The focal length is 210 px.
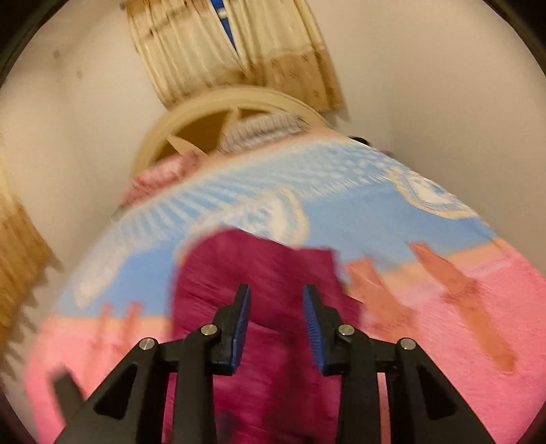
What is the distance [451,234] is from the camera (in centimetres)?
30.4

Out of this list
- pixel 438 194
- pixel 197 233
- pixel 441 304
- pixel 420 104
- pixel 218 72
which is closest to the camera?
pixel 441 304

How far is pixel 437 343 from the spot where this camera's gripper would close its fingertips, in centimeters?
21.9

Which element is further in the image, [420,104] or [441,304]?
[420,104]

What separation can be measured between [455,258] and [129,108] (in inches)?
90.94

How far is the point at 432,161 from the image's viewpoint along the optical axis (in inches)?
45.02

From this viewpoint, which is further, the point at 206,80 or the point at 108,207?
the point at 108,207

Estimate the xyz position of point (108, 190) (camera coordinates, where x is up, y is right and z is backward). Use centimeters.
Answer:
(48.9, -181.1, -171.4)

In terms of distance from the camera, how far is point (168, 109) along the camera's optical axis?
4.561ft

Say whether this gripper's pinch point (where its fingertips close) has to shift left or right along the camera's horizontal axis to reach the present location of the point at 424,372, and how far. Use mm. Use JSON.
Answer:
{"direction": "right", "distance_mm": 51}

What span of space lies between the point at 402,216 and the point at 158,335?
1.778 feet

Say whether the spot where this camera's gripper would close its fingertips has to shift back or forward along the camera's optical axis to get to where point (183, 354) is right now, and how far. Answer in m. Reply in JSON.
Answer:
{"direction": "back", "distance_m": 0.069}

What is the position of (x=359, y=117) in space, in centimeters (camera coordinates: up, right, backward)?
(104.4, 74.7, -154.7)

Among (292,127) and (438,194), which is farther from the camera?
(292,127)

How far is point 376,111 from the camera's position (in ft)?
4.909

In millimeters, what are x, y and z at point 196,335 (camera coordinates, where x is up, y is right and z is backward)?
(-39, -31, -71)

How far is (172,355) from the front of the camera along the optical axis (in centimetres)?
6.3

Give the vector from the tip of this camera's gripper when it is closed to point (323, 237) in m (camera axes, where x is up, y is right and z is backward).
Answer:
(0.032, 0.094, -0.281)

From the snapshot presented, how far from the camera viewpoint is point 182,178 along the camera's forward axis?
1.229m

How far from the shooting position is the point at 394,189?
477 mm

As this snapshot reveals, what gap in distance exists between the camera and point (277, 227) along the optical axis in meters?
0.482

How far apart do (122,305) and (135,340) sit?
145mm

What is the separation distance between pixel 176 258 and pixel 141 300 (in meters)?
0.147

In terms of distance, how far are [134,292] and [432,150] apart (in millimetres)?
1793

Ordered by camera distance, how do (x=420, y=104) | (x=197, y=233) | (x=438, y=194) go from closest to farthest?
(x=438, y=194) < (x=197, y=233) < (x=420, y=104)

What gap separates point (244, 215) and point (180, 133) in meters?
1.399

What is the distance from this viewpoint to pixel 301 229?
1.478 ft
